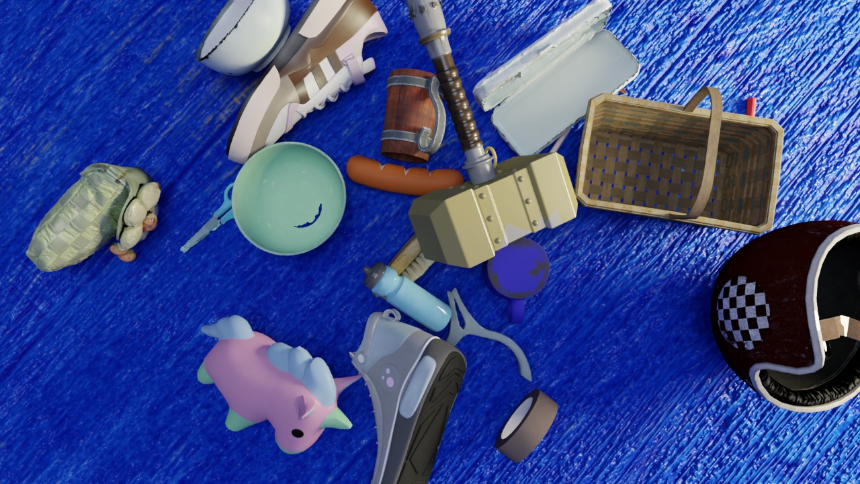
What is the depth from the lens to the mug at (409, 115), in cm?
83.0
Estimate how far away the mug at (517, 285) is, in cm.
81.7
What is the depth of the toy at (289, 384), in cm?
78.1
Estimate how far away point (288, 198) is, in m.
0.797
